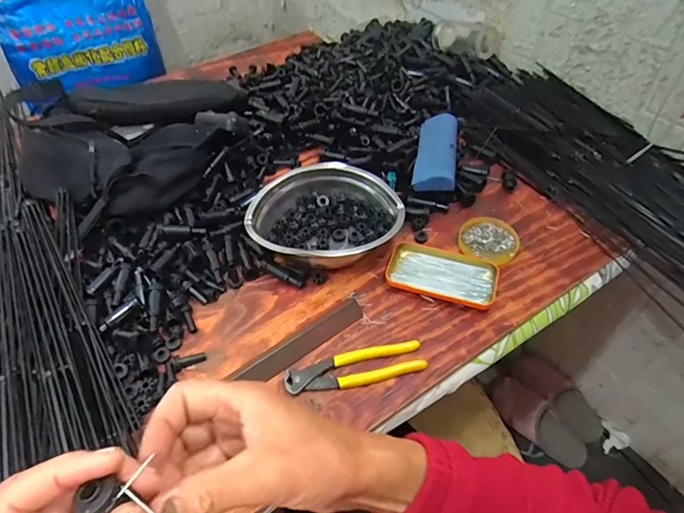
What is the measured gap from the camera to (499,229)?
0.670 m

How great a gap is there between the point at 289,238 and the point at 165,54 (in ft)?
5.226

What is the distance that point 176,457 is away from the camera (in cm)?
25.6

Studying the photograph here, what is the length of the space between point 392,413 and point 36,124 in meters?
0.705

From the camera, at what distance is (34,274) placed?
56.4 centimetres

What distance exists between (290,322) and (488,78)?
65.8 cm

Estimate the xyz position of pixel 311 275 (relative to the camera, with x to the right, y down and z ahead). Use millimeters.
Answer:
(-42, 26, 616)

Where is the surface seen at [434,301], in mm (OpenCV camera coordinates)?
(124, 61, 592)

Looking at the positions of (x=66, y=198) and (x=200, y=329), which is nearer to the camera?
(x=200, y=329)

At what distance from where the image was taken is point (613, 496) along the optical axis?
0.316 metres

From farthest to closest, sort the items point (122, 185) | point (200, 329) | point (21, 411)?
point (122, 185)
point (200, 329)
point (21, 411)

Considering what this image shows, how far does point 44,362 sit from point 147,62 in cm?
141.7

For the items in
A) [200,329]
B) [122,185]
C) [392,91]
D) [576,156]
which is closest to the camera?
[200,329]

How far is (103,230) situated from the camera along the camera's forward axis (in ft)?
2.179

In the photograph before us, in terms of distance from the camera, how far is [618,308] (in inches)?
40.71

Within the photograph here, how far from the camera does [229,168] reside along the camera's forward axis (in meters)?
0.758

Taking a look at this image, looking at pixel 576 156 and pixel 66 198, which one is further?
pixel 576 156

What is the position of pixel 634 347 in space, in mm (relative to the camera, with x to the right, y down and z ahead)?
(703, 218, 1061)

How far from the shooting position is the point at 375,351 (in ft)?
1.776

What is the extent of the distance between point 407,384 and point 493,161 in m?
0.448

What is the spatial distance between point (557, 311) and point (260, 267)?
42.0 cm

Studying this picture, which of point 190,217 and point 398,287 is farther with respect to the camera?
point 190,217

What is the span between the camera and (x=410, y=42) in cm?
102.8
